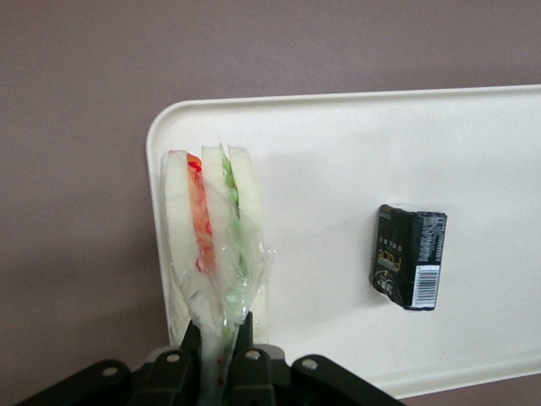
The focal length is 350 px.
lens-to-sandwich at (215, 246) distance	171 millimeters
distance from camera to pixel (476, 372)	331 millimeters
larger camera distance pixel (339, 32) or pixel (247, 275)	pixel (339, 32)
